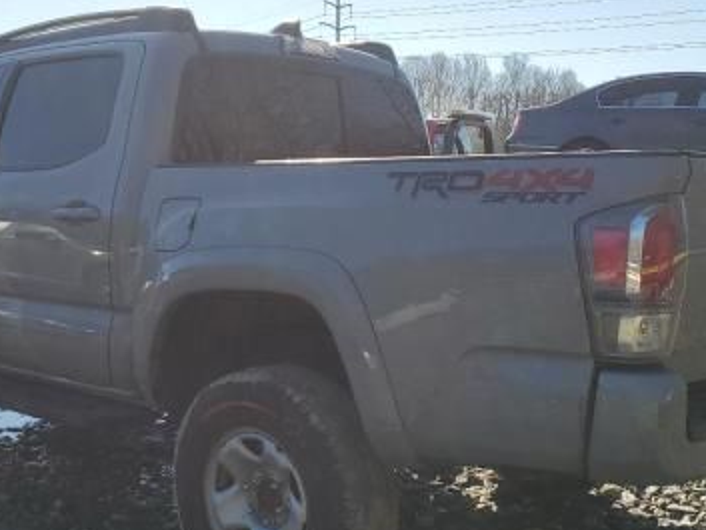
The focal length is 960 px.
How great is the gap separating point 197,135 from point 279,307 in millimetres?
862

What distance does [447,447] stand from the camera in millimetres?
2728

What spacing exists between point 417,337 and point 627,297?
1.96 ft

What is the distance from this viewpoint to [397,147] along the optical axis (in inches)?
183

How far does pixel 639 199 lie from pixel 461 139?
5551 millimetres

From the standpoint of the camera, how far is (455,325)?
2670 mm

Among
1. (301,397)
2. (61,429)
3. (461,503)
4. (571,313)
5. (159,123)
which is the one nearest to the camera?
(571,313)

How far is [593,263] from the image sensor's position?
2.47 m

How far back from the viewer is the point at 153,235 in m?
3.43

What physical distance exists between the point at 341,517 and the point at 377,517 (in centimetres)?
12

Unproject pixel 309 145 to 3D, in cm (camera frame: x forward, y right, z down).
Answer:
(417, -19, -51)

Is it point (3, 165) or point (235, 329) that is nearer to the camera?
point (235, 329)

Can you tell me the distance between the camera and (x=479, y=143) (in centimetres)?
730

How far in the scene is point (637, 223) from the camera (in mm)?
2424

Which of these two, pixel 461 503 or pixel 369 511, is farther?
pixel 461 503

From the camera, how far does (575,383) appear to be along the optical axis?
2.50 metres

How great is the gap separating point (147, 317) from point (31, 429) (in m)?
2.65

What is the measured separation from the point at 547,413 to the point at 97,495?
262 centimetres

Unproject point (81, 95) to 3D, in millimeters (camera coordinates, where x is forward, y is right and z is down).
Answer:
(3969, -1122, -699)

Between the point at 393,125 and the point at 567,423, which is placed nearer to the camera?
the point at 567,423

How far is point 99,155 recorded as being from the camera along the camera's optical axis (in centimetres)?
371

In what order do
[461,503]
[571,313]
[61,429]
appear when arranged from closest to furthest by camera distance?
1. [571,313]
2. [461,503]
3. [61,429]

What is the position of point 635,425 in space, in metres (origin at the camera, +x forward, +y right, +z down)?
(2.42, 0.71, 0.40)
